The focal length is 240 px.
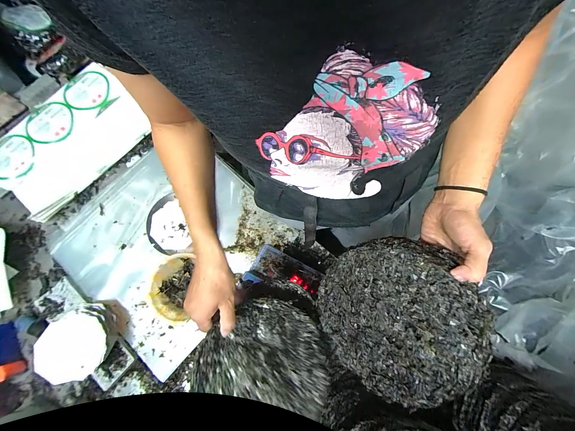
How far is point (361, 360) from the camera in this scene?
0.349m

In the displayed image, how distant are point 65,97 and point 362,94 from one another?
1126 mm

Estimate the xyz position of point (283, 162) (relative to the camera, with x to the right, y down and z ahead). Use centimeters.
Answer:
(-0.4, -5.4, 24.9)

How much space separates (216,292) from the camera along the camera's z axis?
0.336 metres

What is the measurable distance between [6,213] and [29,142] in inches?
9.95

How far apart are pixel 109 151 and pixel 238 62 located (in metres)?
1.090

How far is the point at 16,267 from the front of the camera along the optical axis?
0.745 metres

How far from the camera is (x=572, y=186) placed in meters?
0.757

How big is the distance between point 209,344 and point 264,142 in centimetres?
30.4

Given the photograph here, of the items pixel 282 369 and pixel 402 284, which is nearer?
pixel 402 284

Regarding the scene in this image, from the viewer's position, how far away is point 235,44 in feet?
0.543

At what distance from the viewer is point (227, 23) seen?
0.157m

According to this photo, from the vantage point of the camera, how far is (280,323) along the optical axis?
40.1 centimetres

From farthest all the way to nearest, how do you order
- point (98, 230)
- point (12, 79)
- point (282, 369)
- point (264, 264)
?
point (12, 79) > point (98, 230) > point (264, 264) > point (282, 369)

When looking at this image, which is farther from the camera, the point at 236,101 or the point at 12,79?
the point at 12,79

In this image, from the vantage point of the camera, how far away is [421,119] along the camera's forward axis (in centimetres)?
20.2

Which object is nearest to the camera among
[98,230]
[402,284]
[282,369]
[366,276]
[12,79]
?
[402,284]

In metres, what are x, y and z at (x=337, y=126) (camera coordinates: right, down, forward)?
(0.042, -0.075, 0.206)

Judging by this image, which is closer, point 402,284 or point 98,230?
point 402,284

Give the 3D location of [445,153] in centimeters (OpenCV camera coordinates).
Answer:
(22.0, -8.7, 34.0)

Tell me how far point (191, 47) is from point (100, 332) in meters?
0.726

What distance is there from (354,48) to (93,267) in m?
0.899

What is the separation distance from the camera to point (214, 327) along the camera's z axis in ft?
1.222
